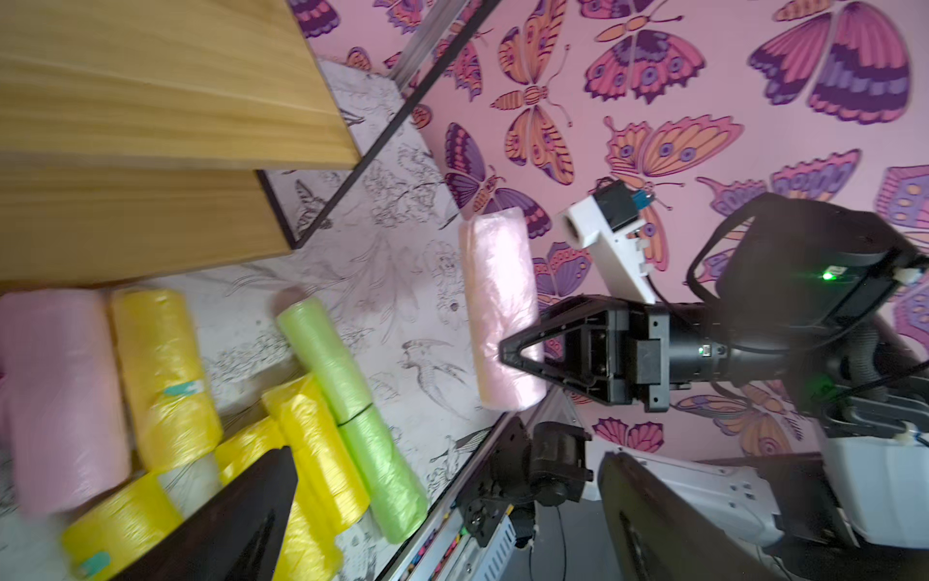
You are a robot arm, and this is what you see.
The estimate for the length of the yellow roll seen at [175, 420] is 0.135 m.
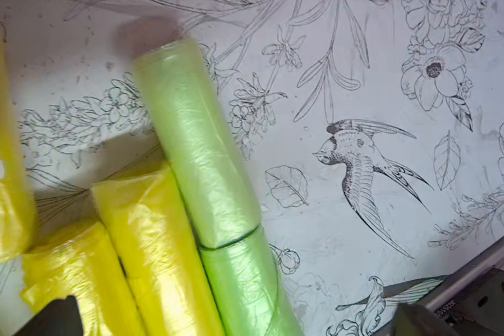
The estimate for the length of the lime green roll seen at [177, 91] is 0.132 m.
